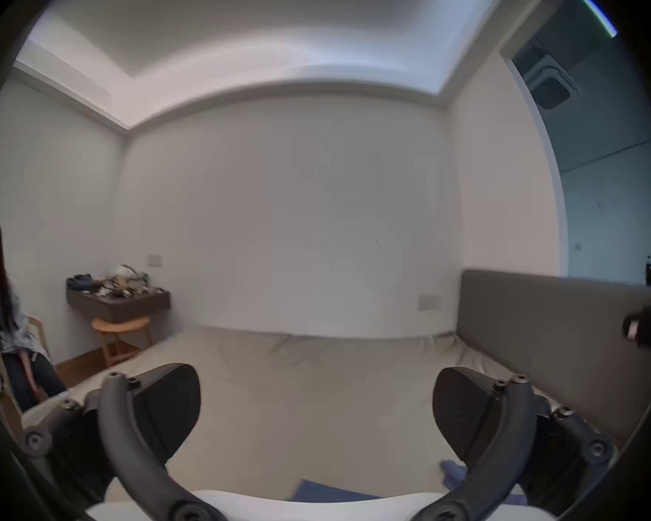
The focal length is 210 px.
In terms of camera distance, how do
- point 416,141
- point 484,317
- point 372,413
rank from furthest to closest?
point 416,141 > point 484,317 > point 372,413

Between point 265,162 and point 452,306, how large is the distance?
68.55 inches

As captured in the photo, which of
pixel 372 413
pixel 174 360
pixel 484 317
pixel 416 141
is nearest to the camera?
pixel 372 413

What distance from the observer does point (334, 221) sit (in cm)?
138.9

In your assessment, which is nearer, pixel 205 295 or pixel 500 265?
pixel 500 265

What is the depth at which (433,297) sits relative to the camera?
4.411ft

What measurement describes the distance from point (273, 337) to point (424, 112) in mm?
2139

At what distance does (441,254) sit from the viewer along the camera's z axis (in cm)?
134.4

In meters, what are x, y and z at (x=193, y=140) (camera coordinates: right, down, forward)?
(-1.175, -1.092, 1.447)

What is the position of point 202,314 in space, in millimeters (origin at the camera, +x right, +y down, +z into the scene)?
(-965, 428, 1436)

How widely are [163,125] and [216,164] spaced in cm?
106.1

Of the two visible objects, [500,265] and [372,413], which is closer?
[372,413]

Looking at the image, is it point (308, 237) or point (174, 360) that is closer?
point (174, 360)

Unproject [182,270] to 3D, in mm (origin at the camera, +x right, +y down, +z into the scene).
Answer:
(-1160, 76, 1449)

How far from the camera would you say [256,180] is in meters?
1.417

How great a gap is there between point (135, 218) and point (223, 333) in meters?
1.463

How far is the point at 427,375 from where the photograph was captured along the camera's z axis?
86.8 centimetres

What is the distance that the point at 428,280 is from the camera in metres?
1.348

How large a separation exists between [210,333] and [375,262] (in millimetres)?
1342

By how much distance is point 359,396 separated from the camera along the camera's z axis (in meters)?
0.756

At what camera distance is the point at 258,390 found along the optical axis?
2.550 ft

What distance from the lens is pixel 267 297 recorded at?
4.616 feet

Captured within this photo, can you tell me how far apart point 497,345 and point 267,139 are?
2.122m
